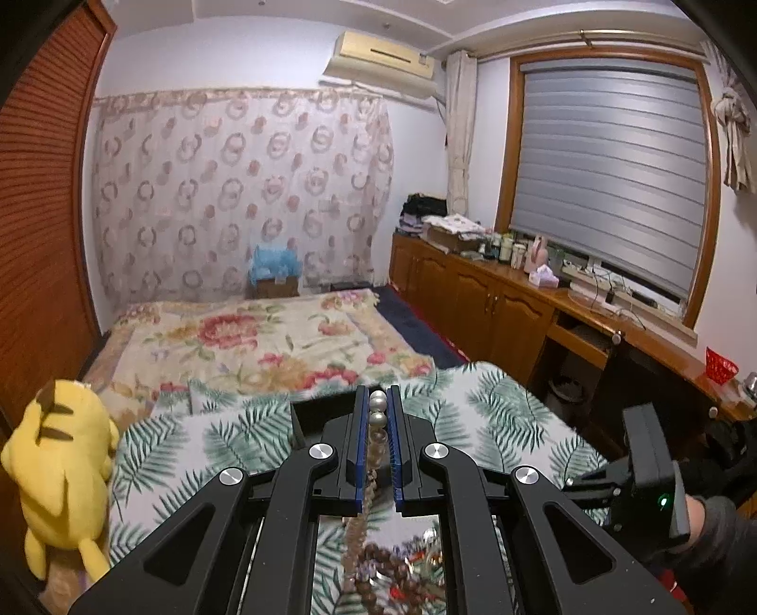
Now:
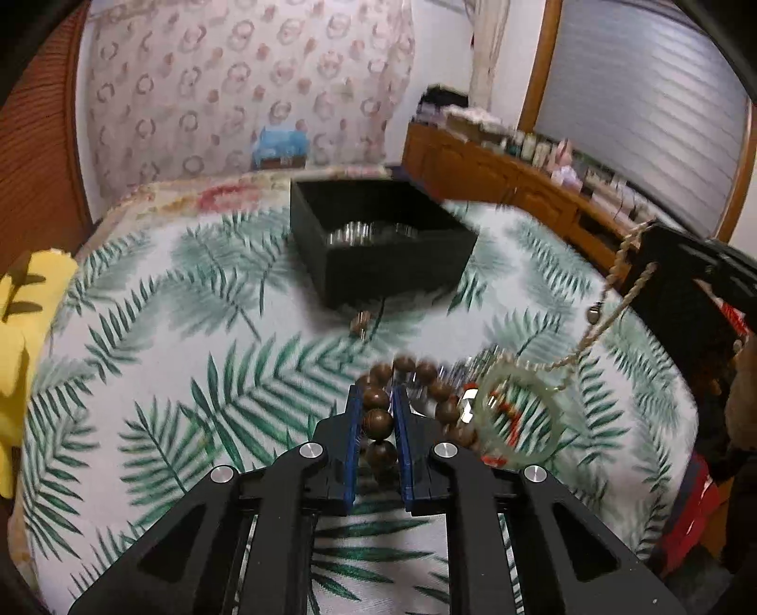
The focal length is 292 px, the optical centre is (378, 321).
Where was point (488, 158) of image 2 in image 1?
[468, 268]
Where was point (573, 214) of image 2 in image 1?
[551, 315]
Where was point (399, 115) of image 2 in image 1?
[383, 228]
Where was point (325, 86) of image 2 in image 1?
[313, 204]
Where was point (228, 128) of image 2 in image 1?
[224, 245]
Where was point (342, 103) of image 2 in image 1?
[330, 220]
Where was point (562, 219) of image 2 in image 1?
[542, 321]
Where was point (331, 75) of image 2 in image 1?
[318, 192]
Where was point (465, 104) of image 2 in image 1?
[444, 211]
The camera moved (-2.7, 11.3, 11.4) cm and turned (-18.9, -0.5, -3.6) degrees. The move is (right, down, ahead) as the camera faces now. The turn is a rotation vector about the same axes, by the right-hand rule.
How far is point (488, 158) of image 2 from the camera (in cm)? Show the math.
Match in image 1: (468, 268)
Lens distortion: too large to triangulate
Depth by eye: about 139.1 cm
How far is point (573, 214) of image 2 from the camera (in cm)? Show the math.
Match in image 1: (551, 315)
Lens distortion: too large to triangulate
Depth by eye: about 104.7 cm
